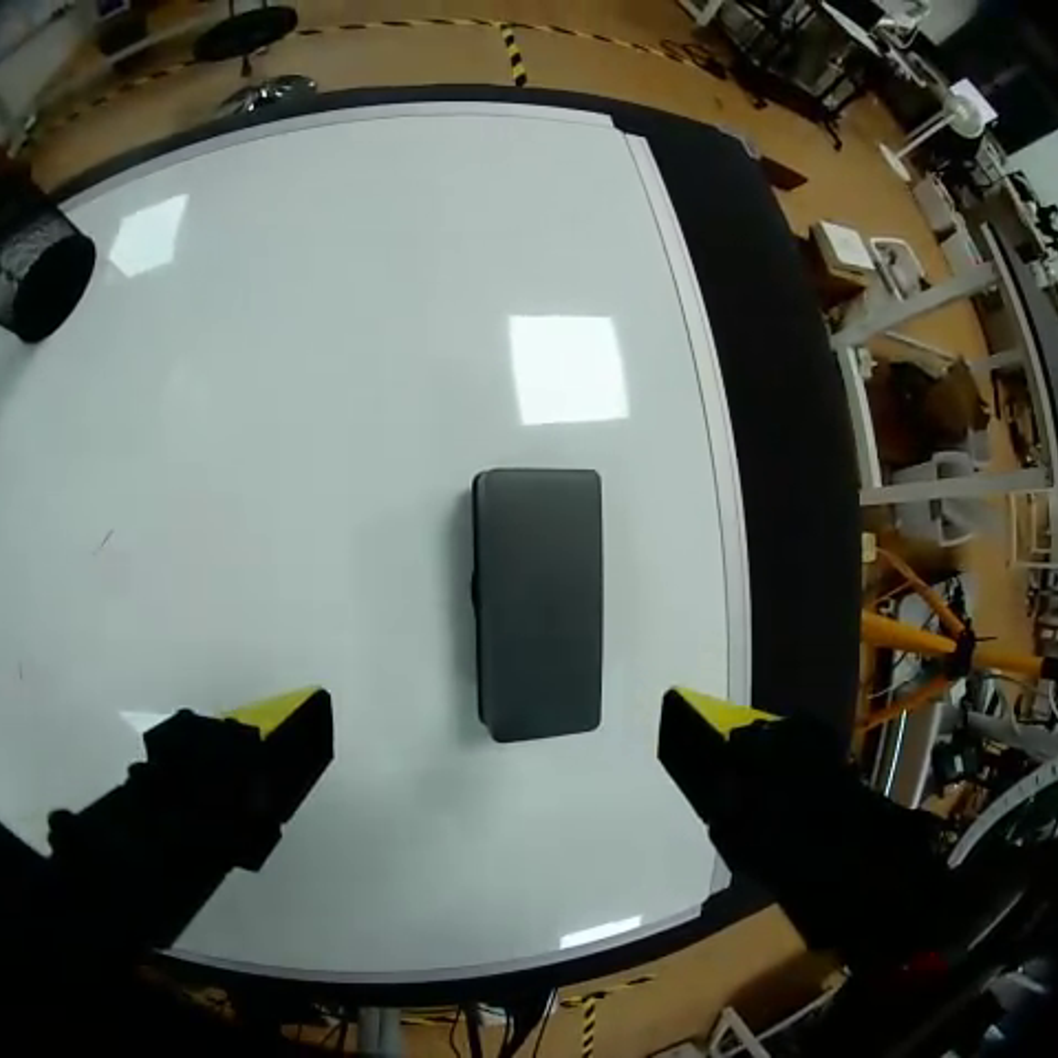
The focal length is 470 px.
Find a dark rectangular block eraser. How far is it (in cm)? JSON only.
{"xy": [534, 516], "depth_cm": 17.7}
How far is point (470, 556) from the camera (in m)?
0.210
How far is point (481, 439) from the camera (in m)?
0.212
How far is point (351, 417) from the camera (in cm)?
20.4
